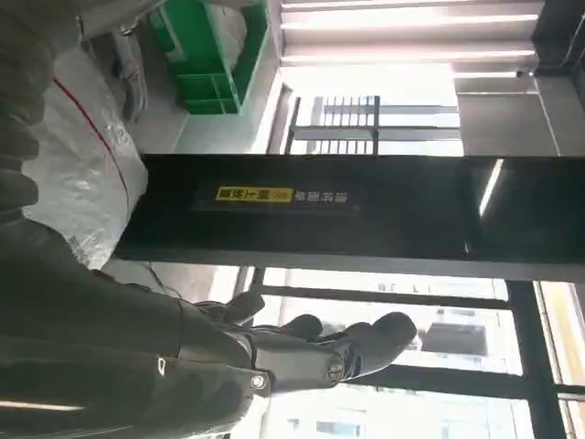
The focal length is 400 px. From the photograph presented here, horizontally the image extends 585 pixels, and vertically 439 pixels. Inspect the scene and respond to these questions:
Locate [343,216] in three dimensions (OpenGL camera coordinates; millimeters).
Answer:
(55, 3, -424)

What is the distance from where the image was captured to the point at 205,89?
0.613 metres

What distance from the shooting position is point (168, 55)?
56.9 cm

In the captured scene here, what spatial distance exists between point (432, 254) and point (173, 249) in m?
0.275

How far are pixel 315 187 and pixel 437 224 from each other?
0.140 meters

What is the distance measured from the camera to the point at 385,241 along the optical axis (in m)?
0.395

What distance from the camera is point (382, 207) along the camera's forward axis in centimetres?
42.2

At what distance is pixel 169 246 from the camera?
442mm

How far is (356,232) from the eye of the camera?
0.408m

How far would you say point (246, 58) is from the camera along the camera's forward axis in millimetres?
718

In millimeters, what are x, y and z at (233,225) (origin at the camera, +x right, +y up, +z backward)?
(-64, -7, -440)

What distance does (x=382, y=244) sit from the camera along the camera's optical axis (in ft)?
1.292

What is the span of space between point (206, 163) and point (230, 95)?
16.7cm

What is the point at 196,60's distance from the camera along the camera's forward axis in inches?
22.51

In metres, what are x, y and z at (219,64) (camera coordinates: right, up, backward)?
(-0.103, 0.222, -0.572)
